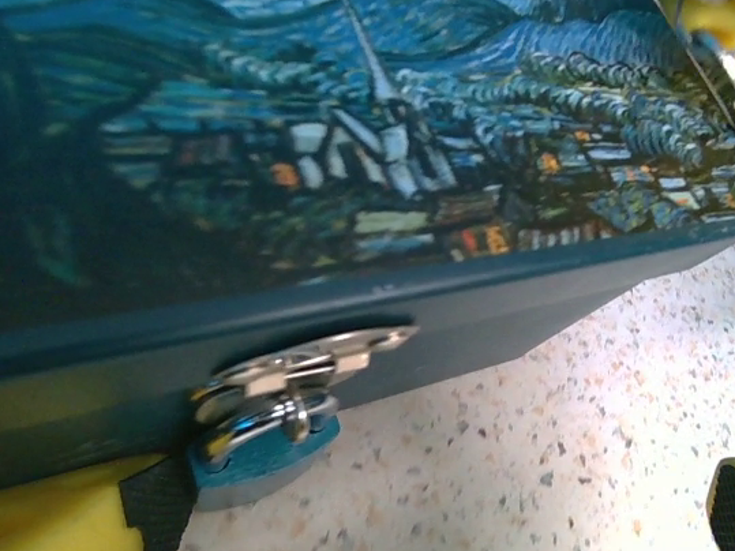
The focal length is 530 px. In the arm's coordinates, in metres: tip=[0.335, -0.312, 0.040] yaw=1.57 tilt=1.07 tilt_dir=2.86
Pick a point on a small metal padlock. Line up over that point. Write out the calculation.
Small metal padlock: at (267, 409)
Spot straight below the gripper: (384, 505)
Gap right in the picture ≈ -0.033 m
Gap up in the picture ≈ 0.007 m
Picture right, in the arm's axes = (cos(yaw), sin(yaw)) = (cos(1.57), sin(1.57)) = (0.001, 1.000)
Picture up, in the arm's axes = (-sin(yaw), cos(yaw)) = (-1.000, 0.001)
Move = gap right · picture right + gap up · picture up = -0.033 · (0.001, 1.000) + 0.007 · (-1.000, 0.001) = (-0.007, -0.033) m
Goal = tip + move = (0.335, -0.312) + (-0.007, -0.033) = (0.328, -0.345) m
Length of the move = √((-0.007)² + (-0.033)²) = 0.034 m
Lined up already (within 0.02 m)? 0.034 ≥ 0.02, so no
